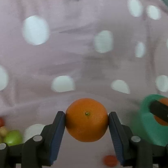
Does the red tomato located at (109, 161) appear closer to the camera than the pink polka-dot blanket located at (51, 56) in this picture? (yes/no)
yes

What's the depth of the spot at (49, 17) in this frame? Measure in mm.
262 millimetres

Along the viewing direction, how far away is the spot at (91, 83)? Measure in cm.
40.8 centimetres

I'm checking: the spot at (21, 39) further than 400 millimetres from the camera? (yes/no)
no

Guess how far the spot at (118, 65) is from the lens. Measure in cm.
44.2 centimetres

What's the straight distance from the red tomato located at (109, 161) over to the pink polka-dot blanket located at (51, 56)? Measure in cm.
28.6 centimetres

